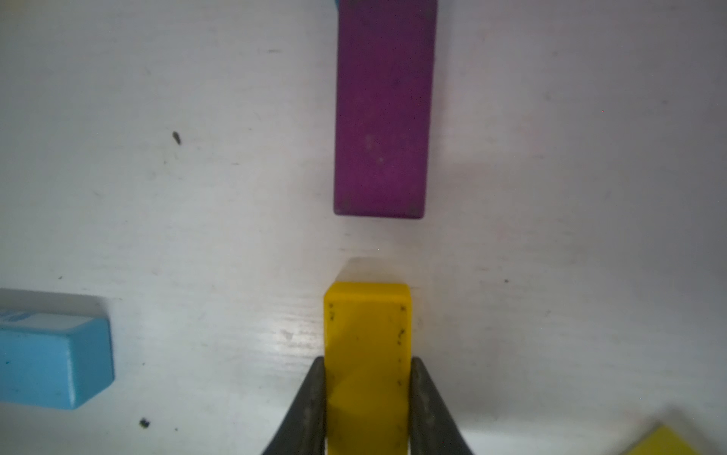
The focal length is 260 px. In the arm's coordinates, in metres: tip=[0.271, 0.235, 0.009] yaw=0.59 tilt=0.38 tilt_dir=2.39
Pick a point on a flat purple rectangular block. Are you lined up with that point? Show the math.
Flat purple rectangular block: pixel (381, 110)
Where the gripper would land: (366, 371)
Gap right in the image: about 0.006 m
Gap up in the image: about 0.084 m
Image right, in the arm's axes = (cos(yaw), sin(yaw)) = (cos(0.59), sin(0.59)) = (0.831, 0.556)
Image up, in the arm's axes = (-sin(yaw), cos(yaw)) = (-0.556, 0.831)
Move = gap right * image right + gap up * image up = 0.006 * (0.831, 0.556) + 0.084 * (-0.556, 0.831) = (-0.042, 0.073) m
Goal = tip + move = (0.271, 0.235) + (-0.042, 0.073) = (0.229, 0.308) m
Distance to move = sqrt((-0.042)^2 + 0.073^2) = 0.084 m
Lined up (within 0.02 m)? 0.084 >= 0.02, so no
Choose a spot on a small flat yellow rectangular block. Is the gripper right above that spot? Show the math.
Small flat yellow rectangular block: pixel (368, 323)
Where the gripper would land: (366, 371)
Gap right in the image: about 0.002 m
Gap up in the image: about 0.023 m
Image right, in the arm's axes = (cos(yaw), sin(yaw)) = (cos(0.59), sin(0.59)) = (0.831, 0.556)
Image up, in the arm's axes = (-sin(yaw), cos(yaw)) = (-0.556, 0.831)
Move = gap right * image right + gap up * image up = 0.002 * (0.831, 0.556) + 0.023 * (-0.556, 0.831) = (-0.011, 0.020) m
Goal = tip + move = (0.271, 0.235) + (-0.011, 0.020) = (0.260, 0.255) m
Distance to move = sqrt((-0.011)^2 + 0.020^2) = 0.023 m
Lined up (within 0.02 m)? 0.023 >= 0.02, so no
